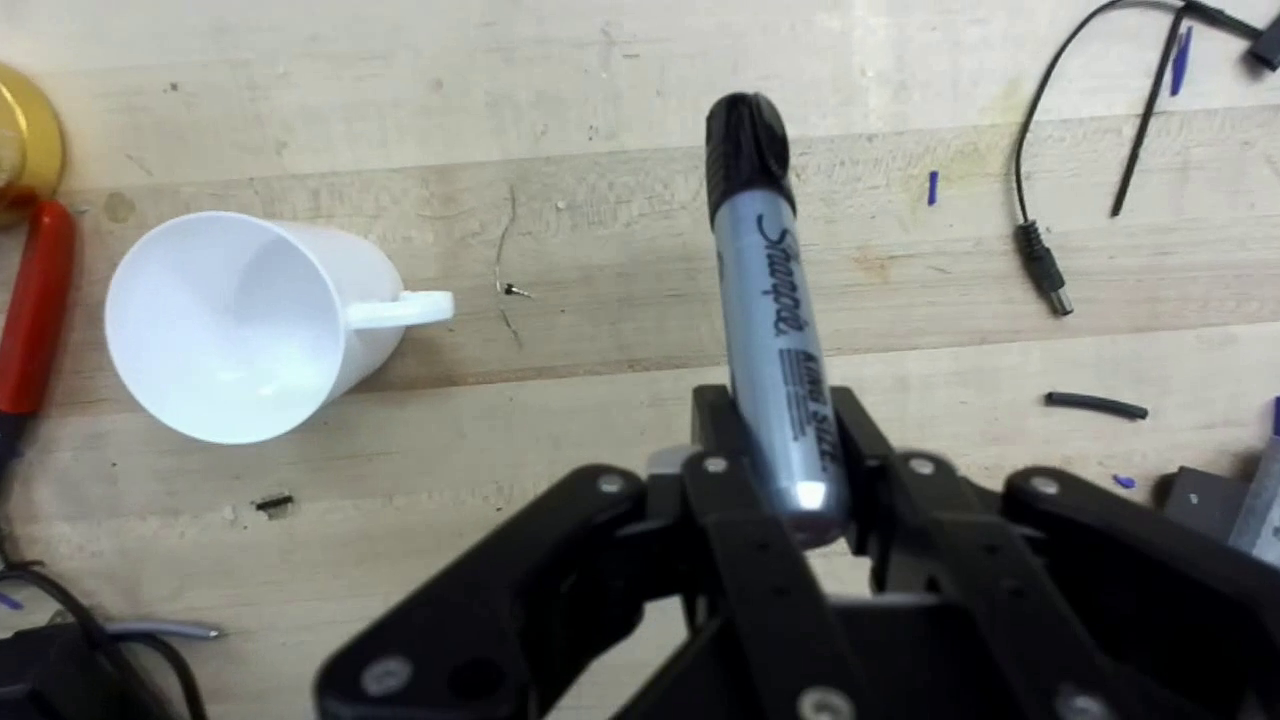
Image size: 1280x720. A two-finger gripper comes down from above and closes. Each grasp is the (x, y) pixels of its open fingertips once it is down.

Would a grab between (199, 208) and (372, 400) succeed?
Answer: Yes

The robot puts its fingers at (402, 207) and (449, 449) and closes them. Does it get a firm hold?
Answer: No

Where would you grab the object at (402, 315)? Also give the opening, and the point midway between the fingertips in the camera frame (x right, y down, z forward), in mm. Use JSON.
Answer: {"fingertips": [[206, 196], [377, 405]], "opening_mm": 90, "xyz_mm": [-122, -20, 255]}

